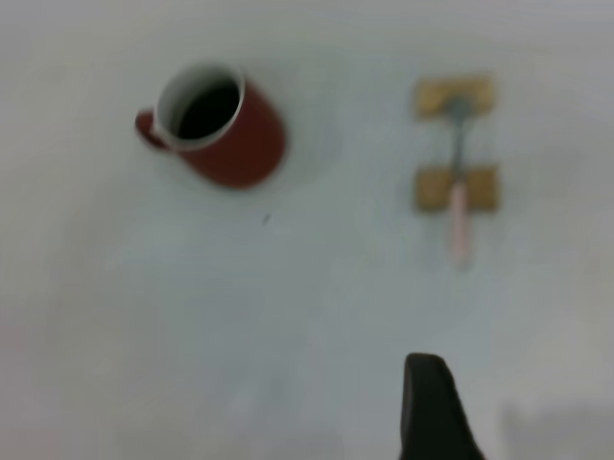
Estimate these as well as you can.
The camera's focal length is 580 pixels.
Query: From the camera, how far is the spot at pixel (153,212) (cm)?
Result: About 54.9 centimeters.
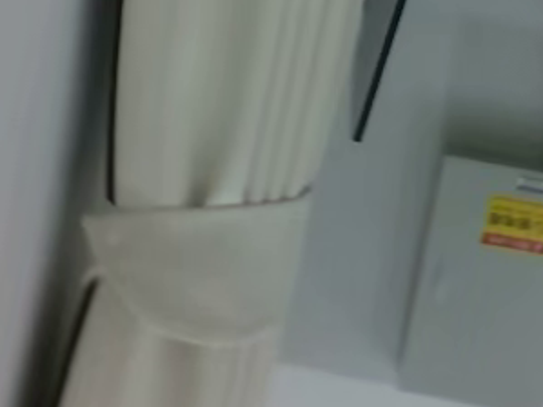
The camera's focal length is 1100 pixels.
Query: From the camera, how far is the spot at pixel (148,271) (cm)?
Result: About 83.4 centimeters.
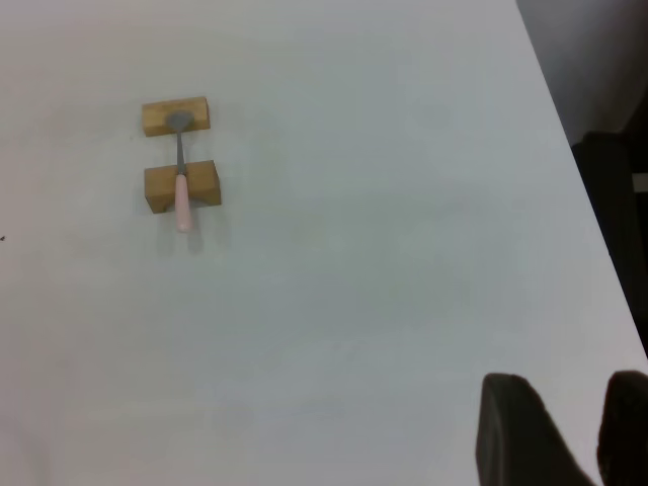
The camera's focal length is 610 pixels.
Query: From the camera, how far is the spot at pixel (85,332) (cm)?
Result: About 49.1 centimeters.
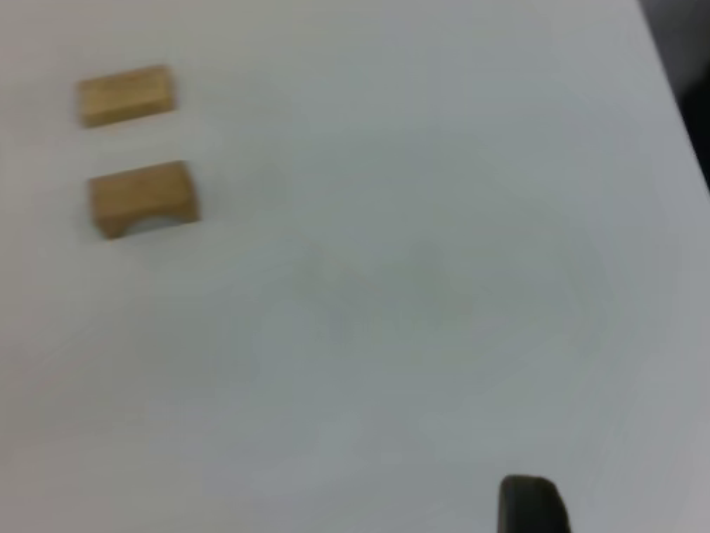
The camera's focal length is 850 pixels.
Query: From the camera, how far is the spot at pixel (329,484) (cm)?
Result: About 47.2 centimeters.
